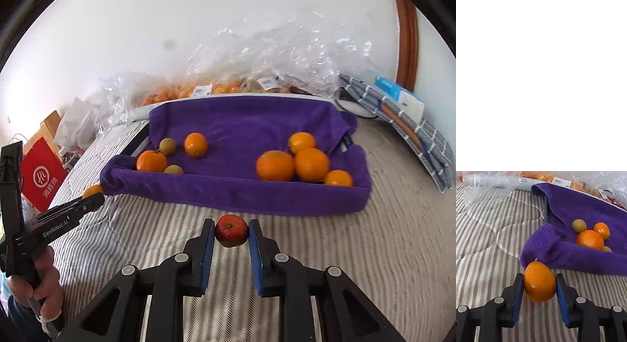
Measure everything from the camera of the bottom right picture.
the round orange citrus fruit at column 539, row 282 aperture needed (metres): 0.029
